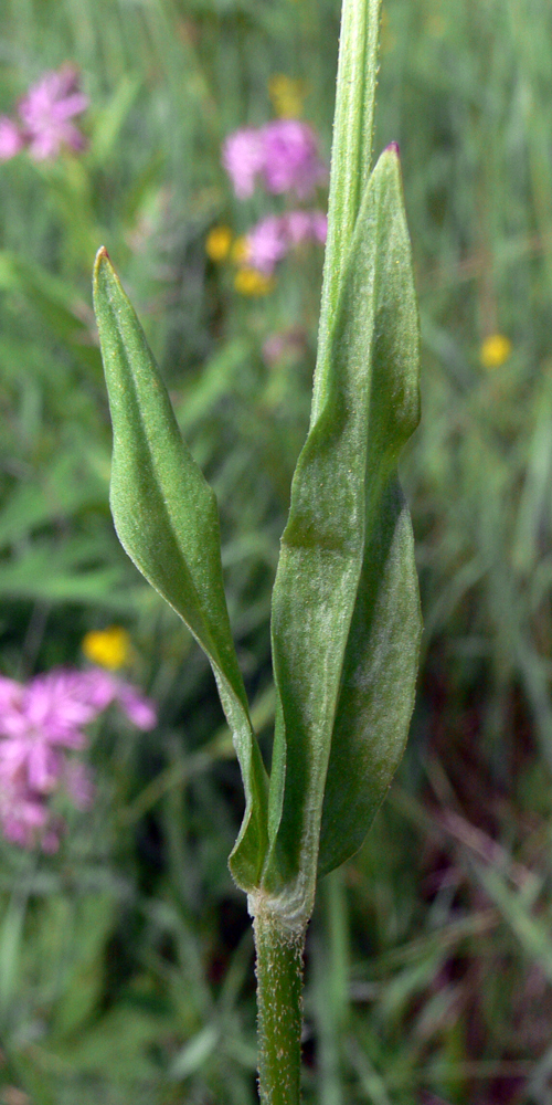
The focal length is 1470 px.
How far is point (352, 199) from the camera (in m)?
0.134
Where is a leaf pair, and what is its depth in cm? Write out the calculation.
Location: (315, 568)
Endpoints: (304, 922), (381, 159)
Size in the image = √((381 - 304)² + (922 - 159)²) = 767 px
Actual size ≈ 7.3 cm
Distance = focal length × actual size / size in the image = 1470 × 7.3 / 767 = 14.0 cm
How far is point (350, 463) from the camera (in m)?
0.137
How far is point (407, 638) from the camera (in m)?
0.140
